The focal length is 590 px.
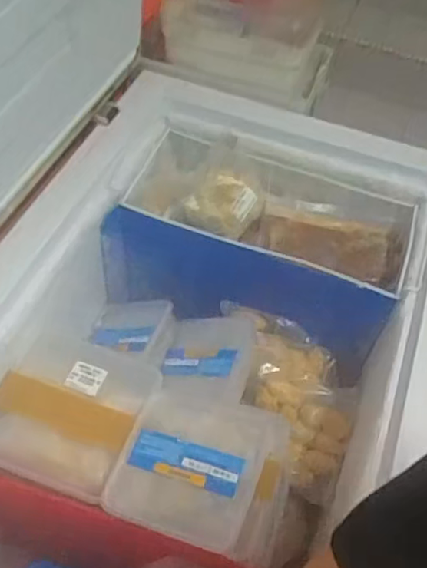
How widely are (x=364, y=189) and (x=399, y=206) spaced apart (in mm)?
66

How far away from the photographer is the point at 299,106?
1.08 meters

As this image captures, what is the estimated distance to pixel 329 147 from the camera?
1031 millimetres

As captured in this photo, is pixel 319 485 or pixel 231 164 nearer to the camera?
pixel 319 485

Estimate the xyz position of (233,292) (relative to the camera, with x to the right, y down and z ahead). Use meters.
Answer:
(0.034, 0.014, 0.981)

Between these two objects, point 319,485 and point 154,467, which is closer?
point 154,467

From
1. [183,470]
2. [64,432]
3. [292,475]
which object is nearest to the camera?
[183,470]

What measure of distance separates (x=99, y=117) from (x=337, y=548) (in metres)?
0.78

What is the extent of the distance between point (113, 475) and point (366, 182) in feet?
2.12

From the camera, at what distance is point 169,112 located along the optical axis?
1.08 metres

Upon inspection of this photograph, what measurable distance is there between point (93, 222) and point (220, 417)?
0.39m

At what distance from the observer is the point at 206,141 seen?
1077 mm

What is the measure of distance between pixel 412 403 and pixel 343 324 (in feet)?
0.70

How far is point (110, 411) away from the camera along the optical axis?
75.6cm

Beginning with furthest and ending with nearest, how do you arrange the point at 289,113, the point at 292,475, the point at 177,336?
the point at 289,113
the point at 177,336
the point at 292,475

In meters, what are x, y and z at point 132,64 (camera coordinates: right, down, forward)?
(-0.141, -0.379, 1.054)

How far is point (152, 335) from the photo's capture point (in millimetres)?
925

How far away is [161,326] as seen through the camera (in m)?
0.93

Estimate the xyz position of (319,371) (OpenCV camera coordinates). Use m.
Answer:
(0.179, 0.149, 0.983)

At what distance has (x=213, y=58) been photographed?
1081 mm

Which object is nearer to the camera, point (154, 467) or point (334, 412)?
point (154, 467)

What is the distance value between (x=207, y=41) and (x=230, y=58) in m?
0.06

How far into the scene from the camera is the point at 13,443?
75.1 centimetres
